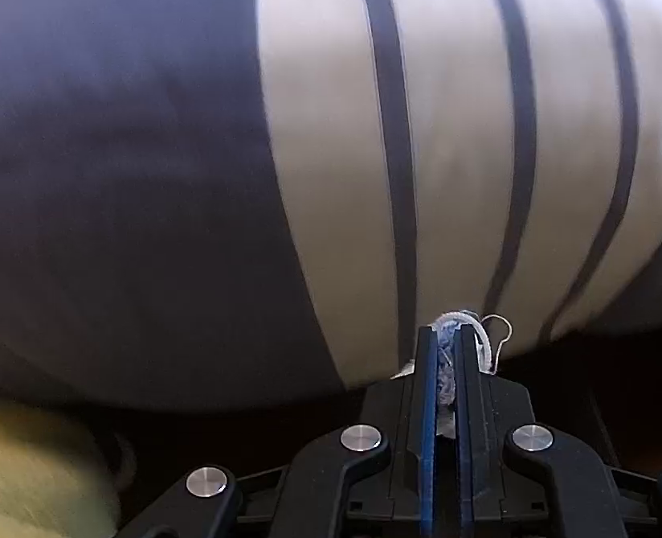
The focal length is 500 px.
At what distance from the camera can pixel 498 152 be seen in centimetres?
18.6

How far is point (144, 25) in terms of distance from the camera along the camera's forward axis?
174mm

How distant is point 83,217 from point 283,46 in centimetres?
10.8

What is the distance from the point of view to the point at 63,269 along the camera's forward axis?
206 millimetres

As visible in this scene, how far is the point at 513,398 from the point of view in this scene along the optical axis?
0.088 m

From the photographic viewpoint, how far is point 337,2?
170 mm

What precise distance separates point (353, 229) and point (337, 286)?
0.040m

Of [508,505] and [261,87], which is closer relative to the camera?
[508,505]

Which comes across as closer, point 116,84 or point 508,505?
point 508,505

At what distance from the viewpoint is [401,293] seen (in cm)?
25.0

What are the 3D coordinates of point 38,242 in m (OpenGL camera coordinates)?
(-0.134, 0.008, -0.196)

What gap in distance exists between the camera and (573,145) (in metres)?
0.185

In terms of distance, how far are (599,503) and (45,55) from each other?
0.231 meters

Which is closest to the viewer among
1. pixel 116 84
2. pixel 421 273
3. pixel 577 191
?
pixel 116 84

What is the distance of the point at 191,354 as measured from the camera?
0.278 m

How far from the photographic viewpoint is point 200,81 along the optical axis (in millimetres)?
169

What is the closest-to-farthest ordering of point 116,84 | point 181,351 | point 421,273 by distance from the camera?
1. point 116,84
2. point 421,273
3. point 181,351

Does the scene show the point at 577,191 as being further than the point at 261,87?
Yes

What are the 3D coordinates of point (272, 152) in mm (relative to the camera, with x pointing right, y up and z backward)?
(-23, 42, -180)

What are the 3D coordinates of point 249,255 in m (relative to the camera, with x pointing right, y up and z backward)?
(-0.035, 0.005, -0.211)

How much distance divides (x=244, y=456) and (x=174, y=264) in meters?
0.405

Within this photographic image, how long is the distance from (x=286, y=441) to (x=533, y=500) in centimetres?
52.2

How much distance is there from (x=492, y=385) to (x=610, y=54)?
16.2 cm
